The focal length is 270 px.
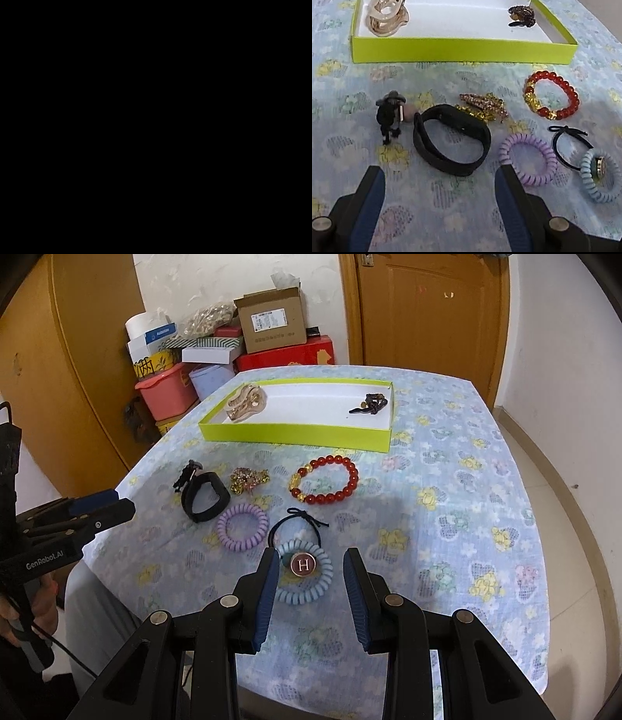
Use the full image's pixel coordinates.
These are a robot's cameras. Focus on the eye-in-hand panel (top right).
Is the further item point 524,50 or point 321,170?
point 524,50

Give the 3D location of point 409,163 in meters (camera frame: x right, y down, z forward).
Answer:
(-0.044, 0.030, 0.205)

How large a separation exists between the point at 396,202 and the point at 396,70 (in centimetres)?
14.4

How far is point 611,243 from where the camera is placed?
76mm

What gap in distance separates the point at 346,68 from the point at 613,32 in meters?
1.425

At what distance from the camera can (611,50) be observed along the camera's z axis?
413 mm

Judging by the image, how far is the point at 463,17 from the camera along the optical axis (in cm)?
36.9

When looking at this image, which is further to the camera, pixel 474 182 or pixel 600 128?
pixel 600 128

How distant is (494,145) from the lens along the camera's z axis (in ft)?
0.767

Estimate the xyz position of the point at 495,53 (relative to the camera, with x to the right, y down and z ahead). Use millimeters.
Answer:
(33, -82, 299)

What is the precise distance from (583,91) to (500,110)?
5.23 inches

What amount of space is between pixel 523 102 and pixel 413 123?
11.7 cm

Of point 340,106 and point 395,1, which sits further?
point 395,1

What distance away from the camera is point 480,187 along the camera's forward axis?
205mm

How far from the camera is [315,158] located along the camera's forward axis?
18.7 centimetres

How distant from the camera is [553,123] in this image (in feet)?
0.878

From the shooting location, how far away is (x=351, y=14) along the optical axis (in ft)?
1.080
